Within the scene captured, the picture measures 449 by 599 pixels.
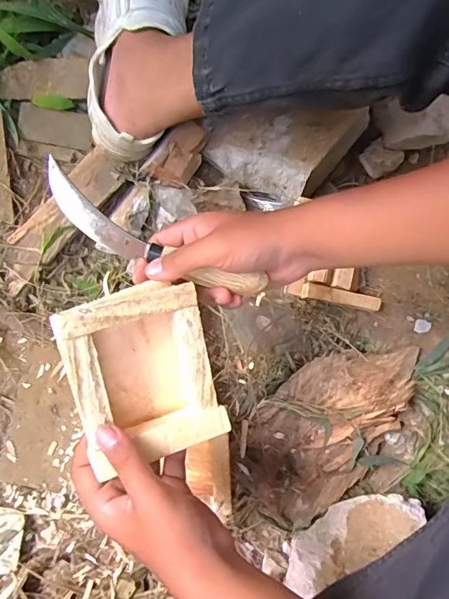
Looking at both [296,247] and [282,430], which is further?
[282,430]

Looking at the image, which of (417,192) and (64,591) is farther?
(64,591)

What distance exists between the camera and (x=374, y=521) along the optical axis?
45.0 centimetres

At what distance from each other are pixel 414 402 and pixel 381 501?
0.14 meters

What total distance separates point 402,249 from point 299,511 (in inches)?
13.50

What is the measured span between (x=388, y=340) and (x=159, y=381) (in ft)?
1.07

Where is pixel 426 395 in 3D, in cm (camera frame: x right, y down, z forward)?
(25.1, 11.9, 55.2)

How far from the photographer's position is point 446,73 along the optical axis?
36.0cm

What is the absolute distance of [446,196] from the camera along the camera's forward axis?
0.30 metres

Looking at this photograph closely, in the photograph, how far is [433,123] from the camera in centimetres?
57.8

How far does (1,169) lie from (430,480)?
688mm

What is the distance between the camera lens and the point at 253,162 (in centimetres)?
56.1

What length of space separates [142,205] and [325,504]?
1.423 feet

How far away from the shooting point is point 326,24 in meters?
0.36

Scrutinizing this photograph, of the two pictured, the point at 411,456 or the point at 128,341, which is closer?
the point at 128,341

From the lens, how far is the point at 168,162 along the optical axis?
21.02 inches

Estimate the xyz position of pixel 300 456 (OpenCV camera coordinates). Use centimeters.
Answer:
(9.0, 18.6, 52.5)

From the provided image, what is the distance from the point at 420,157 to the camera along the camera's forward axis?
0.63m

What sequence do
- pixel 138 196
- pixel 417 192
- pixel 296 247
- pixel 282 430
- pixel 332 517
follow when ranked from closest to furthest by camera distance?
pixel 417 192 < pixel 296 247 < pixel 332 517 < pixel 282 430 < pixel 138 196

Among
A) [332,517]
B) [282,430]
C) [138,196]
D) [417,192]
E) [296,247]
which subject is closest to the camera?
[417,192]

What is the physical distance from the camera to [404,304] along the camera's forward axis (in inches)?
23.25

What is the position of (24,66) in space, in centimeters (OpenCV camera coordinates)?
(-27.7, -32.2, 61.7)

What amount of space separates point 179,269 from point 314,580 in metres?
0.34
